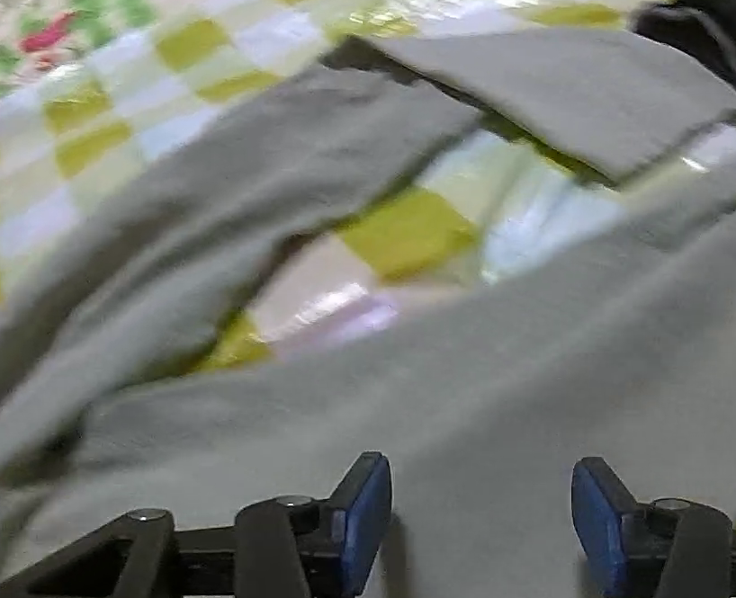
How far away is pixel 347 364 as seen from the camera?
25.2 centimetres

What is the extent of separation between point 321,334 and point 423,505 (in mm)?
104

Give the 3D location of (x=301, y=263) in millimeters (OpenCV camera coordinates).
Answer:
(-31, -16, 310)

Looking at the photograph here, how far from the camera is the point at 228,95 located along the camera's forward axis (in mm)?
450

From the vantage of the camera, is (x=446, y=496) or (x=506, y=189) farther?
(x=506, y=189)

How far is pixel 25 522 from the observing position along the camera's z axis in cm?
22.2

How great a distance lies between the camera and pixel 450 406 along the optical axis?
0.730 ft

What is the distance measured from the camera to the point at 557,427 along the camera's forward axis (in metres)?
0.20

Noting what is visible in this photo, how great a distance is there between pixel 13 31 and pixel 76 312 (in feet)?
2.28

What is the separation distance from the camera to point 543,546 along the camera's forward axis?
18.0 centimetres

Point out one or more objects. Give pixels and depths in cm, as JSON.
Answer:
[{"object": "pants", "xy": [339, 424], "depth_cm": 23.6}, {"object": "bed", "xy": [25, 68], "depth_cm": 55.1}]

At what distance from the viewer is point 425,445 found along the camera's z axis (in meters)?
0.21

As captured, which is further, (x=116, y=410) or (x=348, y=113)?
(x=348, y=113)

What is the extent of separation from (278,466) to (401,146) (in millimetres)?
182

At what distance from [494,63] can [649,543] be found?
1.075 feet

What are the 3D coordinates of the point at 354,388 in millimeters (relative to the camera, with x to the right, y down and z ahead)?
(-5, 33, 246)

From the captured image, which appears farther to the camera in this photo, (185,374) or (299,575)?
(185,374)

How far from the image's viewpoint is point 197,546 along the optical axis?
0.10 meters
